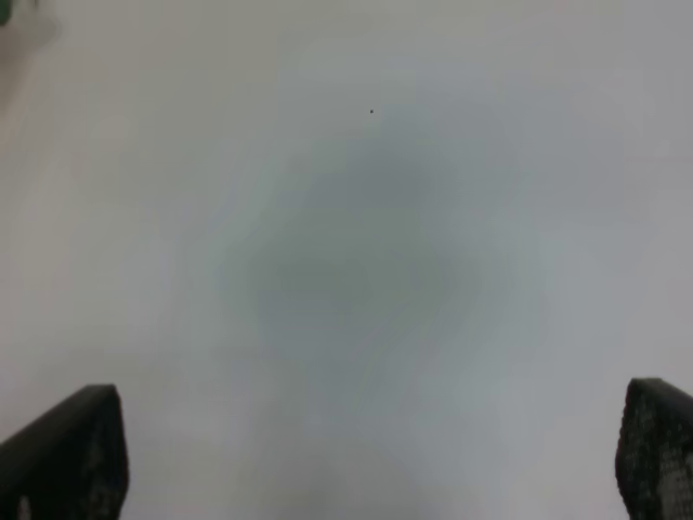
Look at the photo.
Q: Give the 3D distance separating the spot at pixel (493, 311) and the spot at pixel (623, 294).
A: 0.085 meters
Q: Range to the spot at pixel (157, 262)?
A: 0.438 meters
Q: Measured from the camera, is the spot at pixel (652, 433) farther than the spot at pixel (669, 274)? Yes or no?
A: no
Q: Quick one: depth of the spot at pixel (623, 294)?
A: 0.424 meters
Q: The spot at pixel (314, 470) is less than 0.8 meters from camera, true? Yes or no?
A: yes
Q: I need the actual distance from the spot at pixel (669, 274) to the spot at pixel (314, 470), not the on-screen one.
A: 0.261 meters
Q: Find out if the spot at pixel (493, 311) is farther than 0.6 meters from the camera
Yes or no?
A: no
